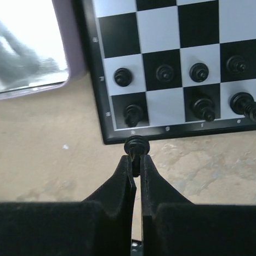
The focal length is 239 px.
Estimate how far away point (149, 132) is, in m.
0.219
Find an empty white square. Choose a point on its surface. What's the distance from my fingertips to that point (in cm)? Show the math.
Where the fingertips would meet: at (136, 159), depth ≈ 15.0 cm
Empty white square: at (165, 112), depth ≈ 21.2 cm
Ahead = object depth − fingertip depth = 21.2 − 15.0 = 6.2 cm
Right of the fingertips ≈ 2.5 cm
Down from the fingertips ≈ -3.5 cm
Straight-line distance = √(ahead² + right² + down²) = √(6.2² + 2.5² + (-3.5)²) = 7.5 cm
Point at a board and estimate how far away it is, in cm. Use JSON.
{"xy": [226, 130], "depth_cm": 21.5}
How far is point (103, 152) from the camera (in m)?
0.247
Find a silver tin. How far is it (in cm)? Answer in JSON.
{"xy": [1, 49], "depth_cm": 21.3}
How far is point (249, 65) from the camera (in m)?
0.194
